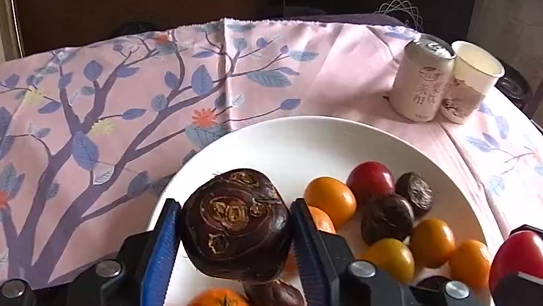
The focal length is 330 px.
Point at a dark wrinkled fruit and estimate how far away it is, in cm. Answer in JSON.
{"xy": [233, 222], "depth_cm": 10.5}
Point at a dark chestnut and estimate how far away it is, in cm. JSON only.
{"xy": [386, 218], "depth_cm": 20.5}
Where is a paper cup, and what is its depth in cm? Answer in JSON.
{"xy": [476, 70], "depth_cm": 27.9}
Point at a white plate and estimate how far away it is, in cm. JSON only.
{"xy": [295, 150], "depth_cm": 27.9}
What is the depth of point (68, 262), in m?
0.21
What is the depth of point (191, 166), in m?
0.24
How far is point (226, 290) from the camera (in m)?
0.17
